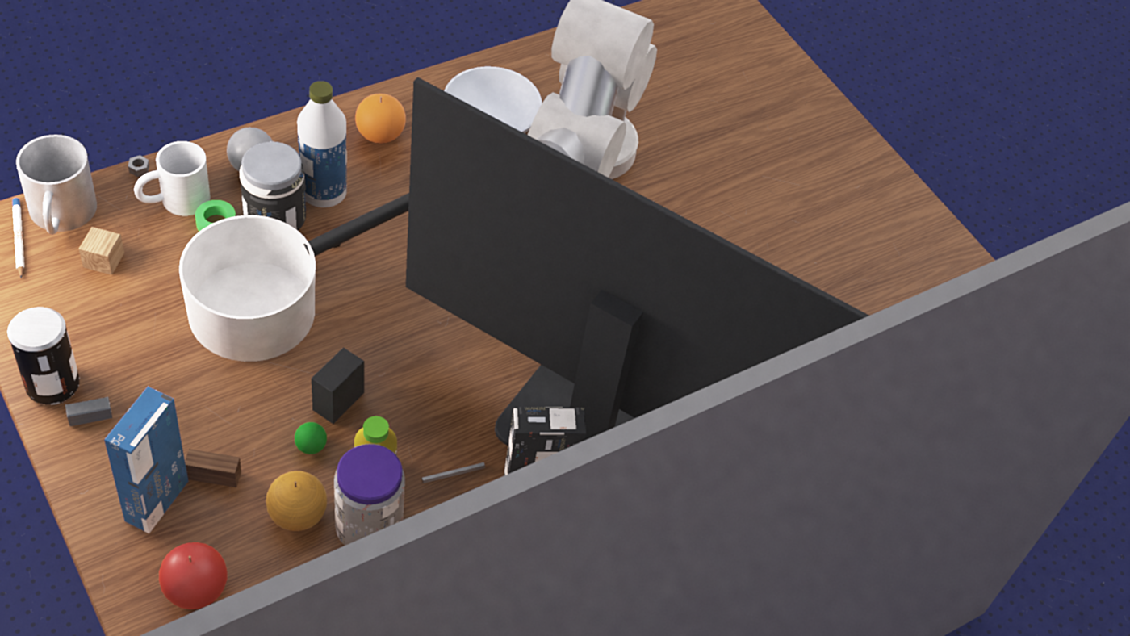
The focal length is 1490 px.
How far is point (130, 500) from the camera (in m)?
1.714
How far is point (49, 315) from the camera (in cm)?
178.8
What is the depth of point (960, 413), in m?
1.667
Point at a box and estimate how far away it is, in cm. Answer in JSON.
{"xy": [147, 459], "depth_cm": 166.8}
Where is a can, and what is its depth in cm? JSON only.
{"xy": [43, 355], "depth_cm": 177.0}
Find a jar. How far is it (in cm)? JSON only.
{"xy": [367, 491], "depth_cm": 168.0}
